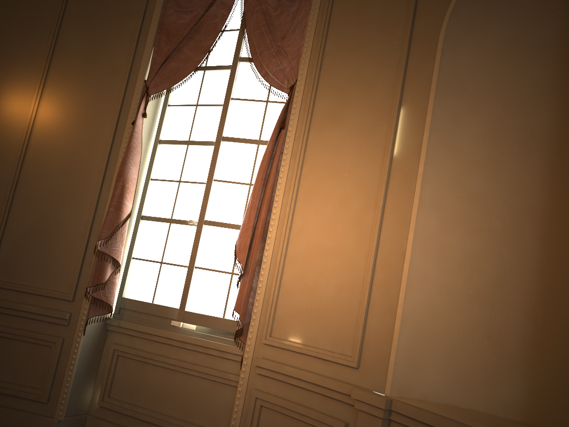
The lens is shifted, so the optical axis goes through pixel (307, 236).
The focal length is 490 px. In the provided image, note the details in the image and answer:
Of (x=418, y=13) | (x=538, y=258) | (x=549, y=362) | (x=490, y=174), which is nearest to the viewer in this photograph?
(x=549, y=362)

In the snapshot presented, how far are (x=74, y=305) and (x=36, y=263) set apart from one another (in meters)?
0.45

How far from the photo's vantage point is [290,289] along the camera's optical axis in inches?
113

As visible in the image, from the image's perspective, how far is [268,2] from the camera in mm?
3542

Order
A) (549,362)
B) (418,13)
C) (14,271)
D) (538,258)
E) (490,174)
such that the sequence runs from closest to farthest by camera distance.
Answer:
1. (549,362)
2. (538,258)
3. (490,174)
4. (418,13)
5. (14,271)

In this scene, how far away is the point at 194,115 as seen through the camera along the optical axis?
3836 millimetres

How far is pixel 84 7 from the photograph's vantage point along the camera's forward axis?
12.8 ft

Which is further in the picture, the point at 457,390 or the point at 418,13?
the point at 418,13

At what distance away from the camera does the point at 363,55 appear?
2914 millimetres

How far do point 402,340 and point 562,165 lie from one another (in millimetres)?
1103

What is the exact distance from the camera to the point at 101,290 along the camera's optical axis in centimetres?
343

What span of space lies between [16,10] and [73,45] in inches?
20.8

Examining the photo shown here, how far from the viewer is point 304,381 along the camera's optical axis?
8.59 ft

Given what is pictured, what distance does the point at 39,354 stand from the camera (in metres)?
3.49

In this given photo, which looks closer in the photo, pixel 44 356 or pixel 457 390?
pixel 457 390

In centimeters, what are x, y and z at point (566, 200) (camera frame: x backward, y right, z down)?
(-224, 118, -16)

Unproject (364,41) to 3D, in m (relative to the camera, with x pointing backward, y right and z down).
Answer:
(-2.94, 0.34, -1.16)

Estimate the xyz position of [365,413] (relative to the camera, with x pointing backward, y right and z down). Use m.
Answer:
(-2.26, 0.27, 0.81)

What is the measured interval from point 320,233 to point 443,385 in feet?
3.41

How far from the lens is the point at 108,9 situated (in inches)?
154

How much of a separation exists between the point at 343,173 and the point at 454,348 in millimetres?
1119

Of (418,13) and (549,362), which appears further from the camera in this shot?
(418,13)

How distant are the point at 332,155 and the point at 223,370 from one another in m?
1.59
